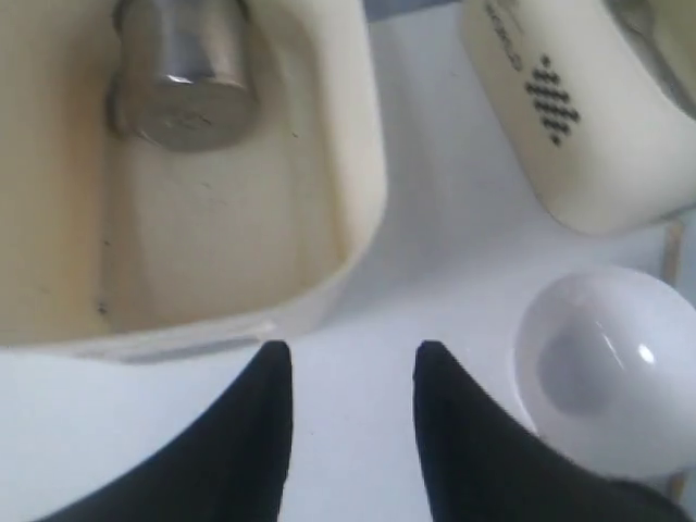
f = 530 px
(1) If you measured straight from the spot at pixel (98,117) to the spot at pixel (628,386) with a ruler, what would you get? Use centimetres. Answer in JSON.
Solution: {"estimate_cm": 38.0}
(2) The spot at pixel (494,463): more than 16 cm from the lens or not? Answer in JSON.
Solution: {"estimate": false}
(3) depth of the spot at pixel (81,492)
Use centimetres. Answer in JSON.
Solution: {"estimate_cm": 29.3}
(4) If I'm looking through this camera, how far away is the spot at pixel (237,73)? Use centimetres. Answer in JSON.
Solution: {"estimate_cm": 32.0}
